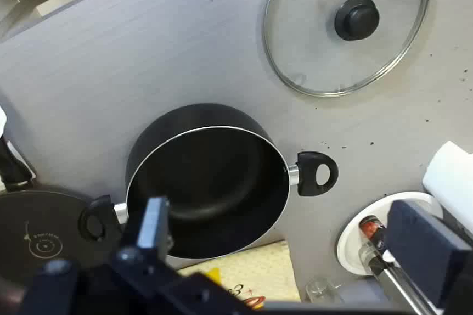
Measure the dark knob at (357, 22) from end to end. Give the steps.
Actual span ~ 5.9 cm
Opposite edges: (346, 0), (365, 38)
Span in the image = sqrt((365 - 346)**2 + (38 - 0)**2) = 42 px
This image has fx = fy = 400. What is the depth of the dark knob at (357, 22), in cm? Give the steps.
Depth = focal length * actual span / span in the image = 400 * 5.9 / 42 = 56.2 cm
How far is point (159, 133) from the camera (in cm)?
56.2
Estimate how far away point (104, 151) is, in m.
0.64
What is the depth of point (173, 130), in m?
0.54
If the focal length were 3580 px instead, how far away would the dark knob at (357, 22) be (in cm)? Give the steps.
Depth = focal length * actual span / span in the image = 3580 * 5.9 / 42 = 502.9 cm
